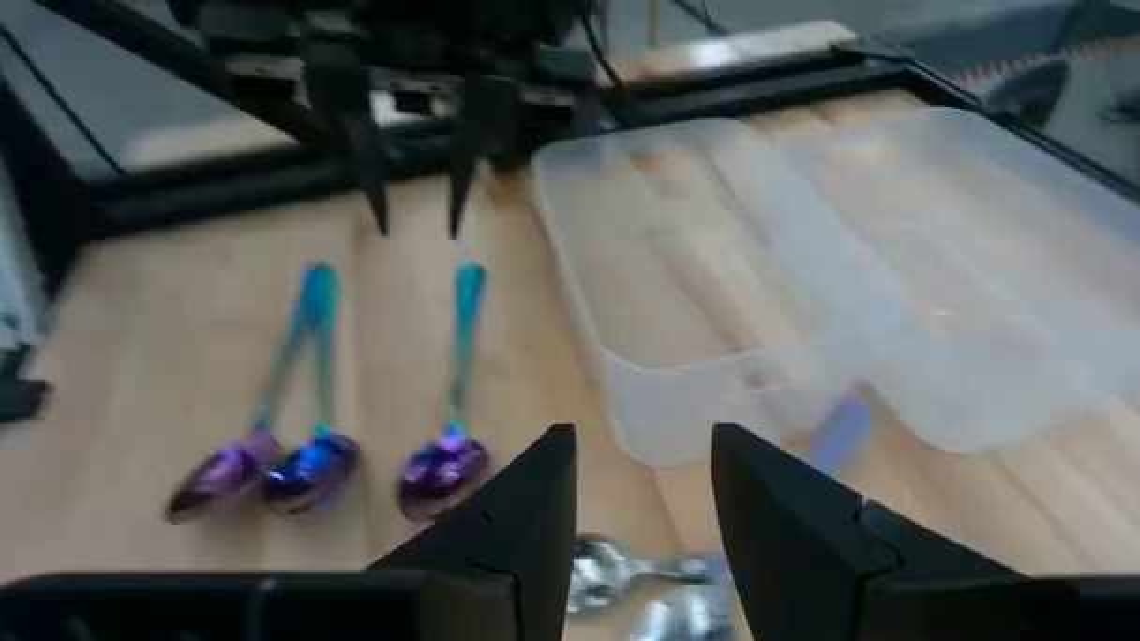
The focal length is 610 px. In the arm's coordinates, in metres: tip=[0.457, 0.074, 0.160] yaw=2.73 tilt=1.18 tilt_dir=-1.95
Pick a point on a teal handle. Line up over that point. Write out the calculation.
Teal handle: pixel (473, 274)
Spot straight below the gripper: below the image
Gap right in the image ≈ -0.107 m
Gap up in the image ≈ 0.270 m
Image right, in the arm's axes = (cos(yaw), sin(yaw)) = (cos(2.73), sin(2.73)) = (-0.916, 0.400)
Image up, in the arm's axes = (-sin(yaw), cos(yaw)) = (-0.400, -0.916)
Move = gap right · image right + gap up · image up = -0.107 · (-0.916, 0.400) + 0.270 · (-0.400, -0.916) = (-0.010, -0.290) m
New position = tip + move = (0.457, 0.074) + (-0.010, -0.290) = (0.447, -0.216) m
Length of the move = √((-0.010)² + (-0.290)²) = 0.290 m
Already lined up (within 0.02 m)? 0.290 ≥ 0.02, so no
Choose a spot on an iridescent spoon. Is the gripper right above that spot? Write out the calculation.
Iridescent spoon: pixel (447, 462)
Spot straight below the gripper: below the image
Gap right in the image ≈ -0.094 m
Gap up in the image ≈ 0.107 m
Image right, in the arm's axes = (cos(yaw), sin(yaw)) = (cos(2.73), sin(2.73)) = (-0.916, 0.400)
Image up, in the arm's axes = (-sin(yaw), cos(yaw)) = (-0.400, -0.916)
Move = gap right · image right + gap up · image up = -0.094 · (-0.916, 0.400) + 0.107 · (-0.400, -0.916) = (0.043, -0.136) m
New position = tip + move = (0.457, 0.074) + (0.043, -0.136) = (0.500, -0.062) m
Length of the move = √(0.043² + (-0.136)²) = 0.143 m
Lined up (within 0.02 m)? 0.143 ≥ 0.02, so no
